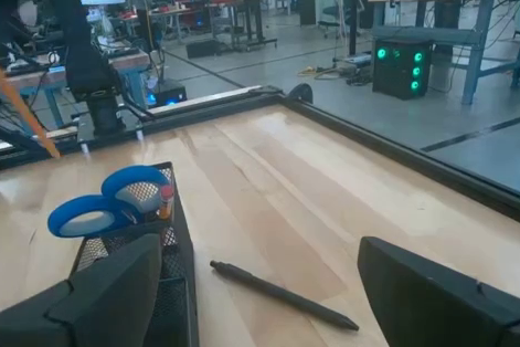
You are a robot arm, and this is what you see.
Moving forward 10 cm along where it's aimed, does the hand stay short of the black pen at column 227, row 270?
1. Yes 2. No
1.
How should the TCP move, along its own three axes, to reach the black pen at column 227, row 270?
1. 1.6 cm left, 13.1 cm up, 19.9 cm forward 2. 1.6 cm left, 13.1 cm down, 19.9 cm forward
2.
